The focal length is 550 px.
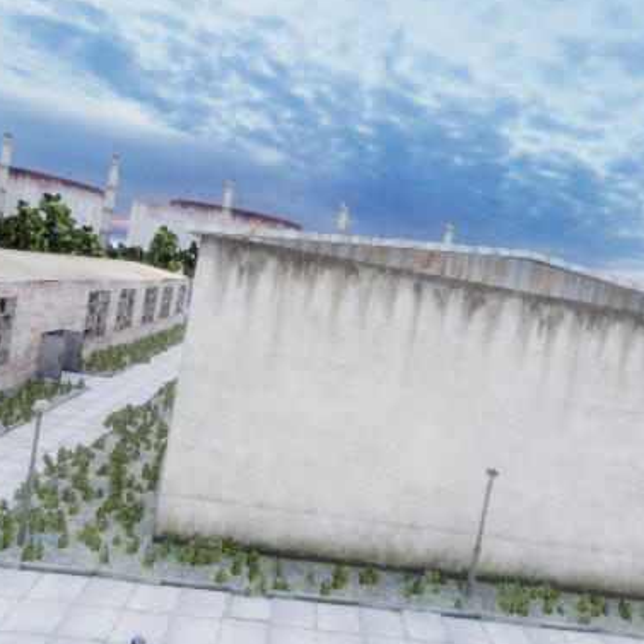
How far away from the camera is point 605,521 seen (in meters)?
14.8

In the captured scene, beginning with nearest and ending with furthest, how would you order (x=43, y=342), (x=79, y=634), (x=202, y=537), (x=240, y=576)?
(x=79, y=634), (x=240, y=576), (x=202, y=537), (x=43, y=342)

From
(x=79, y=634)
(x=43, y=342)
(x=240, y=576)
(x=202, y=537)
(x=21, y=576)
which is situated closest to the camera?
(x=79, y=634)

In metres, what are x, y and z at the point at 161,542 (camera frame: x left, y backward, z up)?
(4.05, -14.39, -5.66)

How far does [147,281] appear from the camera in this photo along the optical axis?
150ft

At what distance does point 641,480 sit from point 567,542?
2676 mm

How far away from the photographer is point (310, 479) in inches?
566

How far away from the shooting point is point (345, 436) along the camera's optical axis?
47.0 feet

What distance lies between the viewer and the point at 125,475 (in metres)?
18.1

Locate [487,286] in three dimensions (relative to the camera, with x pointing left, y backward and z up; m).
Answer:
(-4.41, -14.12, 0.93)

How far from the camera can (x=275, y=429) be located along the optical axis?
1425 centimetres

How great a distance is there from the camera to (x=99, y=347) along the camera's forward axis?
37293 millimetres

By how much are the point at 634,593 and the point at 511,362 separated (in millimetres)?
7616

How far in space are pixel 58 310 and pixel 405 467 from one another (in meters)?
22.8

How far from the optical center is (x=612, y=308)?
1427cm

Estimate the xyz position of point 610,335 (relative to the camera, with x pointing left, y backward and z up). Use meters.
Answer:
(-7.88, -14.34, -0.39)

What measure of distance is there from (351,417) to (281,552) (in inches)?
158

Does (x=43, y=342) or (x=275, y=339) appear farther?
(x=43, y=342)

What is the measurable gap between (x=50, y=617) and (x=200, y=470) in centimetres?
433

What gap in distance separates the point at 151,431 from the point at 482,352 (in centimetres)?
1453

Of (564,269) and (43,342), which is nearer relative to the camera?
(564,269)

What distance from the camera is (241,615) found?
1180 cm
